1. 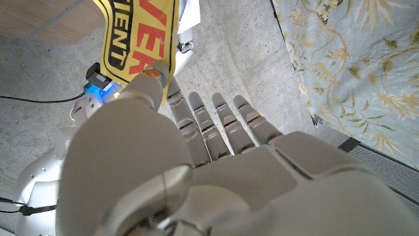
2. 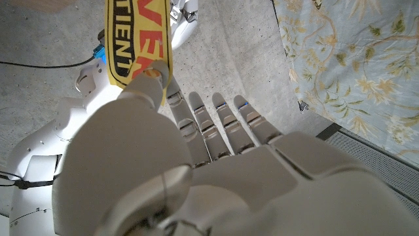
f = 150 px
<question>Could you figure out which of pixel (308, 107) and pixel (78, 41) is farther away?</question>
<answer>Pixel (308, 107) sits farther back.</answer>
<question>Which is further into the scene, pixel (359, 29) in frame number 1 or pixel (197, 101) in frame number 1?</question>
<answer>The more distant is pixel (359, 29) in frame number 1.</answer>
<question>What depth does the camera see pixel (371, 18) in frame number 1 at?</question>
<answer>The depth is 36.9 cm.</answer>
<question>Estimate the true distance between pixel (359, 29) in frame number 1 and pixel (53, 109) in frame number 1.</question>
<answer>Estimated: 112.4 cm.</answer>
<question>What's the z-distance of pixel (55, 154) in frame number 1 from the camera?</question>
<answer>Depth: 30.5 cm.</answer>
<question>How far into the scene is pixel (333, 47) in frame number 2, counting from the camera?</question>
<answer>51.1 cm.</answer>
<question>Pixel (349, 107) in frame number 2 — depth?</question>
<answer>Roughly 57.2 cm from the viewpoint.</answer>
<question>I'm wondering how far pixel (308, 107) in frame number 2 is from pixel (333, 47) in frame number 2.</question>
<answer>Somewhere around 38.3 cm.</answer>
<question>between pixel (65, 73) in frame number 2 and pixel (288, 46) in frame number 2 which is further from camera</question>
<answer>Pixel (288, 46) in frame number 2 is deeper.</answer>
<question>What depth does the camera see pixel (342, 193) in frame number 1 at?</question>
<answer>5.1 cm from the camera.</answer>
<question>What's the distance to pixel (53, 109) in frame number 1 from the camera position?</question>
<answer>Maybe 63.1 cm.</answer>
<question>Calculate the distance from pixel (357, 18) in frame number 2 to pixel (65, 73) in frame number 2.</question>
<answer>Approximately 102.4 cm.</answer>
